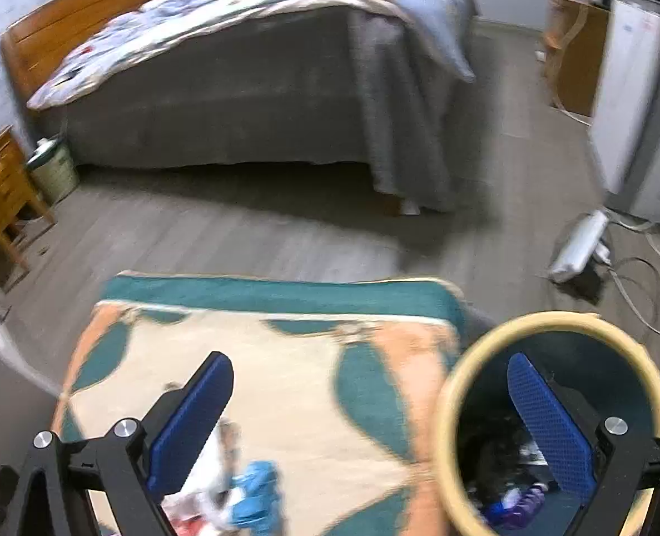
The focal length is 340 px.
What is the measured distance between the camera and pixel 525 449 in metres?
0.372

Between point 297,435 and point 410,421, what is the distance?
10.9 centimetres

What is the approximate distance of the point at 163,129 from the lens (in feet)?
2.964

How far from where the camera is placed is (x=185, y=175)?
43.39 inches

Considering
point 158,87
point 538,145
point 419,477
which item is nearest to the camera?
point 419,477

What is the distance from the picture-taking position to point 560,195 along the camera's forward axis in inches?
29.88

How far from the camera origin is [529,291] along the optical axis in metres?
0.605

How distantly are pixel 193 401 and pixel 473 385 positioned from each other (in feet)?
0.918

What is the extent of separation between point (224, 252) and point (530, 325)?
0.707m

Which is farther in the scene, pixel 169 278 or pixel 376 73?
pixel 376 73

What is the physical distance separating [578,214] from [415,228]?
0.449 meters

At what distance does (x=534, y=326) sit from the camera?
0.293 metres

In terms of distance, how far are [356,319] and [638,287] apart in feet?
2.255

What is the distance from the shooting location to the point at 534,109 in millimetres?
1086

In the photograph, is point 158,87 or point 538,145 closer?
point 158,87

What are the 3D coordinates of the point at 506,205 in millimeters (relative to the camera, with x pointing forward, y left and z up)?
(768, -442, 158)

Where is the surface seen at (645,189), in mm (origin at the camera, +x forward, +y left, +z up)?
(592, -821, 208)

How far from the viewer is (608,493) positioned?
1.48 inches

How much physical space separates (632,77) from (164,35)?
124.2 cm

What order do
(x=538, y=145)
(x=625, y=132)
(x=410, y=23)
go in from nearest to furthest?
(x=410, y=23) → (x=625, y=132) → (x=538, y=145)

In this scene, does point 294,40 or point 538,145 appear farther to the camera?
point 538,145

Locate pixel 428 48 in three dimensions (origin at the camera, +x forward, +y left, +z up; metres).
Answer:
(0.529, -0.174, 0.415)

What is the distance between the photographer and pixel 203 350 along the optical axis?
384mm
